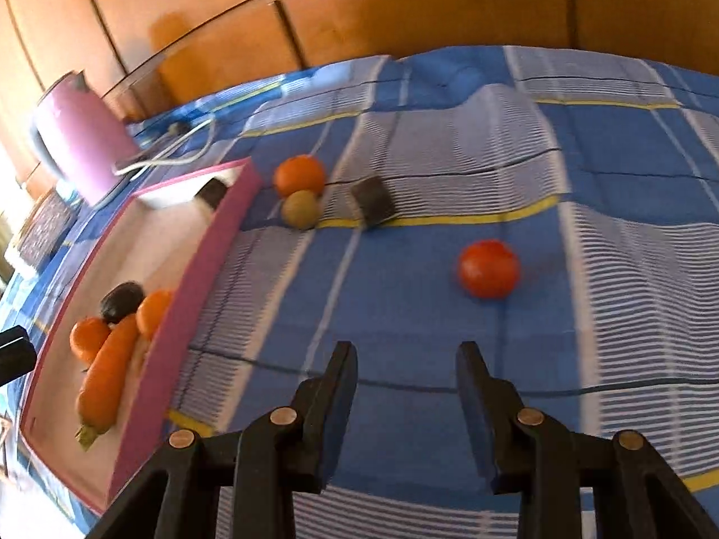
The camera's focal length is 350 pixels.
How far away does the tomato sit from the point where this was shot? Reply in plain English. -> The camera's distance to the tomato comes out to 158 millimetres.
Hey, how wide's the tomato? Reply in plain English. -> To grasp the tomato, the gripper must open about 31 millimetres.
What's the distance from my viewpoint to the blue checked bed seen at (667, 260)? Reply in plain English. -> The range from the camera to the blue checked bed is 151 millimetres.
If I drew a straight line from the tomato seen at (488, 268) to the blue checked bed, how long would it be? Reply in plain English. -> The 3D distance between the tomato and the blue checked bed comes to 106 millimetres.
